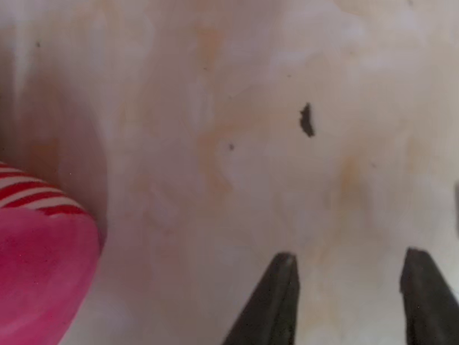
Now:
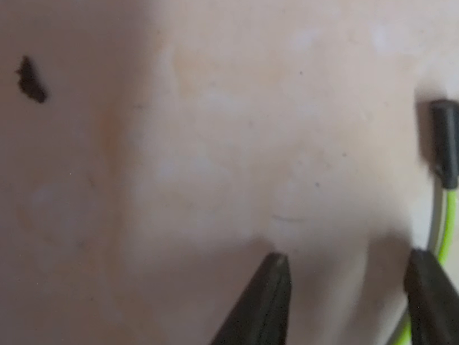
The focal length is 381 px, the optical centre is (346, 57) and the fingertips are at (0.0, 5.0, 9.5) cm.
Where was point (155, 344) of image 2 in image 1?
[335, 327]
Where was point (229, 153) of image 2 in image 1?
[427, 224]
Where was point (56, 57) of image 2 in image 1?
[327, 111]
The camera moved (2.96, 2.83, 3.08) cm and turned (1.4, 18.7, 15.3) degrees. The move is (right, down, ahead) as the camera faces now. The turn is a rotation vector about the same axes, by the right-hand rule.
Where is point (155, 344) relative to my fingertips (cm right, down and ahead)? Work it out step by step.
Same point in image 1: (335, 327)
Lens distortion: small
Without the rotation = (335, 327) rotated by (-1.4, -18.7, -15.3) degrees = (285, 360)
Disparity in x = 285 - 155 = 130 px
Pixels from centre = 285 - 346 = -61 px
Depth = (focal length * move right - pixels from centre * move ahead) / disparity = (381 * 2.96 - (-61) * 3.08) / 130 = (1127.76 - (-187.88)) / 130 = 1315.64 / 130 = 10.1 cm
Right of the camera ~ -5.0 cm
Down from the camera ~ 7.1 cm
From the fingertips = (right, down, depth) - fingertips = (-5.0, 7.1, 10.1) - (0.0, 5.0, 9.5) = (-5.0, 2.1, 0.6) cm
Between the fingers? no
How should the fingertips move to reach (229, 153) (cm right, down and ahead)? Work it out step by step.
Same point in image 1: (427, 224)
Lens distortion: small
Without the rotation = (427, 224) rotated by (-1.4, -18.7, -15.3) degrees = (344, 219)
Disparity in x = 344 - 229 = 115 px
Pixels from centre = 344 - 346 = -2 px
Depth = (focal length * move right - pixels from centre * move ahead) / disparity = (381 * 2.96 - (-2) * 3.08) / 115 = (1127.76 - (-6.16)) / 115 = 1133.92 / 115 = 9.9 cm
Right of the camera = (x - centre x) * depth / focal length = (229 - 346) * 9.9 / 381 = -3.0 cm
Down from the camera = (y - centre y) * depth / focal length = (153 - 57) * 9.9 / 381 = 2.5 cm
From the fingertips = (right, down, depth) - fingertips = (-3.0, 2.5, 9.9) - (0.0, 5.0, 9.5) = (-3.0, -2.5, 0.4) cm
Between the fingers? no
